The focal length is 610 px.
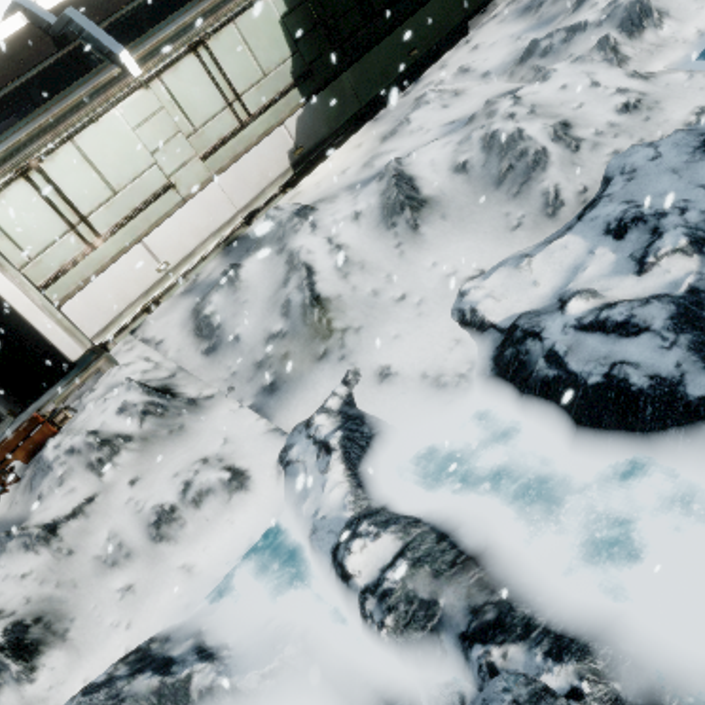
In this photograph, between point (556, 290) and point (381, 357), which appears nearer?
point (556, 290)

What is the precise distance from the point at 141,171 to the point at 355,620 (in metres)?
8.79

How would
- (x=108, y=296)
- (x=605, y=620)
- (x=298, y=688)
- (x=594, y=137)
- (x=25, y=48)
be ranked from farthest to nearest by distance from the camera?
(x=25, y=48)
(x=108, y=296)
(x=594, y=137)
(x=298, y=688)
(x=605, y=620)

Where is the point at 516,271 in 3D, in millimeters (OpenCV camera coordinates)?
(2095, -974, 7730)

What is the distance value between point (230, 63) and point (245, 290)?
4603 millimetres

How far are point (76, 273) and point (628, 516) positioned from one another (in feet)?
31.1

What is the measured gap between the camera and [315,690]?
4.92 metres

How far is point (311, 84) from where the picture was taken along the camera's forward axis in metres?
12.7

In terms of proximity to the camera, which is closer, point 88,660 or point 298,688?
point 298,688

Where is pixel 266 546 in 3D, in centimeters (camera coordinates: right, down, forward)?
(-99, 228, 688)

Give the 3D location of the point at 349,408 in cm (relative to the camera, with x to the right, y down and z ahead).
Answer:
(-1, 72, 746)

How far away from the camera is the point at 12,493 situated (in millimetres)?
8983

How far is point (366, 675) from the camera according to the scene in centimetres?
475

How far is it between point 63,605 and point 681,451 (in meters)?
6.64

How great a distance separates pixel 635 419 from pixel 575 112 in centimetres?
593

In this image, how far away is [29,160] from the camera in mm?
10228

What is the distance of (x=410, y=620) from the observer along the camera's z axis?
470 centimetres

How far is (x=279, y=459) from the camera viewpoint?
7.38 m

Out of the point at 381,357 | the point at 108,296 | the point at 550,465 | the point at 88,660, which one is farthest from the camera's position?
the point at 108,296

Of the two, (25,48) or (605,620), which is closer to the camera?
(605,620)

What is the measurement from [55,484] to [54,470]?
0.68 ft

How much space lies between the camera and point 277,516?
6.88 meters

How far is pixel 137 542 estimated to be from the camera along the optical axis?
23.3 ft
